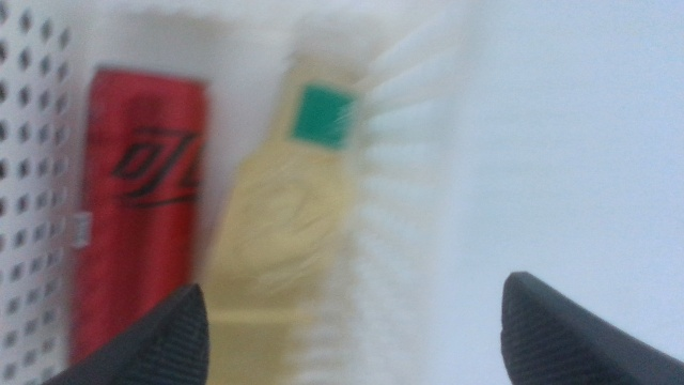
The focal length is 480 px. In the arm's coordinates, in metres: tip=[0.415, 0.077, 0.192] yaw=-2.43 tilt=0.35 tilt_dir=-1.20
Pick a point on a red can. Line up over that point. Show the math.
Red can: pixel (140, 214)
Where the gripper would land: (315, 233)
Offset right in the picture ≈ -0.082 m
Offset up in the picture ≈ 0.021 m
Picture right, in the arm's axes = (cos(yaw), sin(yaw)) = (cos(-2.43), sin(-2.43)) = (-0.757, -0.653)
Picture up, in the arm's axes = (-sin(yaw), cos(yaw)) = (0.653, -0.757)
Move = offset right × picture right + offset up × picture up = -0.082 × (-0.757, -0.653) + 0.021 × (0.653, -0.757) = (0.076, 0.038) m
Goal = tip + move = (0.415, 0.077) + (0.076, 0.038) = (0.491, 0.115) m
Distance to move = √(0.076² + 0.038²) = 0.085 m
Lined up already (within 0.02 m)? 0.085 ≥ 0.02, so no
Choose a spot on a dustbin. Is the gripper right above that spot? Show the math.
Dustbin: pixel (30, 160)
Where the gripper would land: (315, 233)
Offset right in the picture ≈ -0.125 m
Offset up in the picture ≈ 0.045 m
Picture right, in the arm's axes = (cos(yaw), sin(yaw)) = (cos(-2.43), sin(-2.43)) = (-0.757, -0.653)
Picture up, in the arm's axes = (-sin(yaw), cos(yaw)) = (0.653, -0.757)
Move = offset right × picture right + offset up × picture up = -0.125 × (-0.757, -0.653) + 0.045 × (0.653, -0.757) = (0.124, 0.048) m
Goal = tip + move = (0.415, 0.077) + (0.124, 0.048) = (0.539, 0.125) m
Distance to move = √(0.124² + 0.048²) = 0.133 m
Lined up (within 0.02 m)? 0.133 ≥ 0.02, so no
